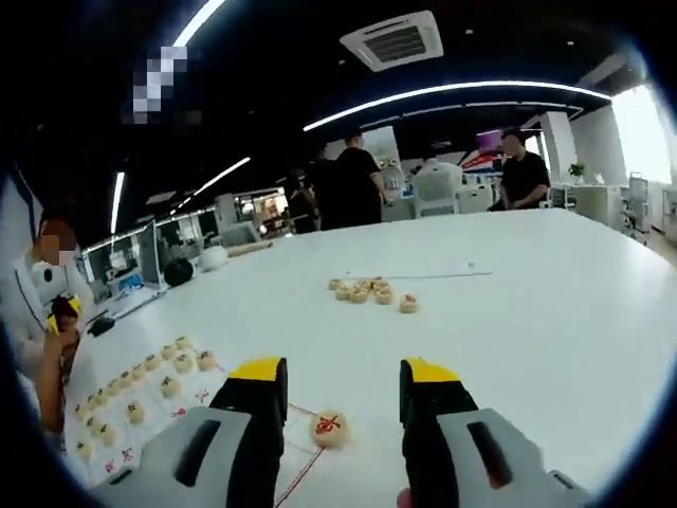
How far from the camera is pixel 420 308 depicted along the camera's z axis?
0.844 feet

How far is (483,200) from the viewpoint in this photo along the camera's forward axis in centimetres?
237.0

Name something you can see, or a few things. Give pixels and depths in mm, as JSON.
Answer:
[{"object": "red character", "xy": [329, 427], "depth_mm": 116}]

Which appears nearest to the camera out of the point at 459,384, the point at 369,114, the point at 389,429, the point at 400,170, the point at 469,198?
the point at 459,384

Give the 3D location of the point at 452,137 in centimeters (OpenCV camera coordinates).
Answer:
(269.3, -292.4, 443.8)

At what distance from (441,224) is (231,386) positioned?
0.742 meters

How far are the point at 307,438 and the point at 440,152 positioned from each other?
574.9 cm

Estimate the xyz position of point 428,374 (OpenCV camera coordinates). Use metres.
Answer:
(0.039, 0.053, 0.086)

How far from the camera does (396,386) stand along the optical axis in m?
0.152

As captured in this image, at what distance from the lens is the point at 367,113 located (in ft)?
13.702

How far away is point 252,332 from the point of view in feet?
0.930

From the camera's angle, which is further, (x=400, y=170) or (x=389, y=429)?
(x=400, y=170)

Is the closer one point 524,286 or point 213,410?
point 213,410

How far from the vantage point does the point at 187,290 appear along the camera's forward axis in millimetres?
591

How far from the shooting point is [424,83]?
2.752m

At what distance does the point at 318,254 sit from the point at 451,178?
81.52 inches

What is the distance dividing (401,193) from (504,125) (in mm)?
3863

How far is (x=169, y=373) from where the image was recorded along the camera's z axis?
0.645ft
